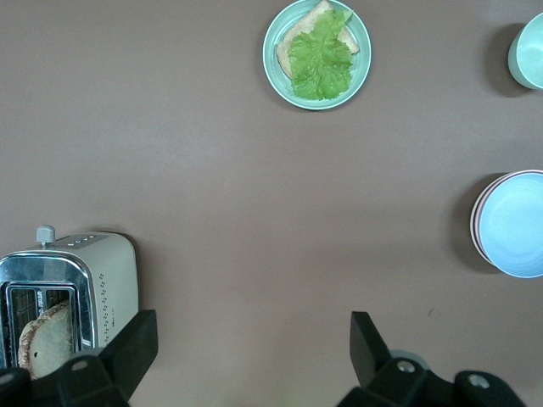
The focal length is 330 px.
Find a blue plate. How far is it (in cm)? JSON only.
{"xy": [512, 212], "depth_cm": 64.1}
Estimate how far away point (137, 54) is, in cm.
62.2
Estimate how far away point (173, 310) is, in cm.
67.8
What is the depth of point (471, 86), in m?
0.630
